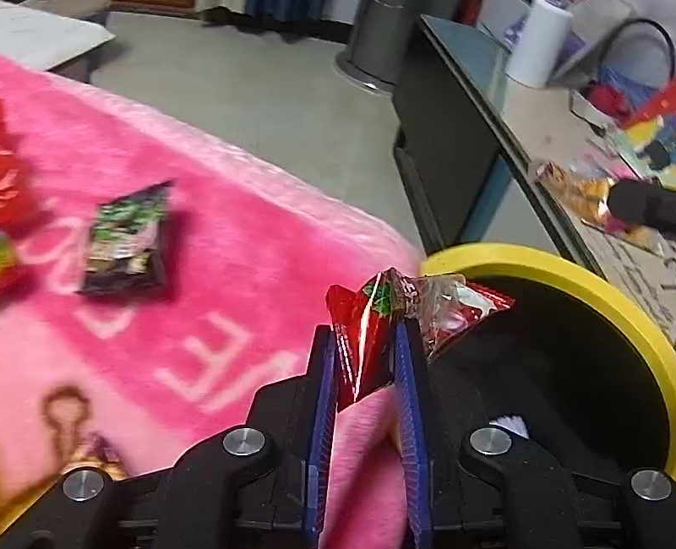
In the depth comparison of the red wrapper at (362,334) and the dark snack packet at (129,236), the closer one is the red wrapper.
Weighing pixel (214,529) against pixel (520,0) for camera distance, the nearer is pixel (214,529).
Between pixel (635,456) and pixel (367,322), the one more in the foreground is pixel (367,322).
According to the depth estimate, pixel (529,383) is 503 millimeters from the camera.
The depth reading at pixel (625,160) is 869 millimeters.
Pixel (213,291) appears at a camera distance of 262 millimeters.
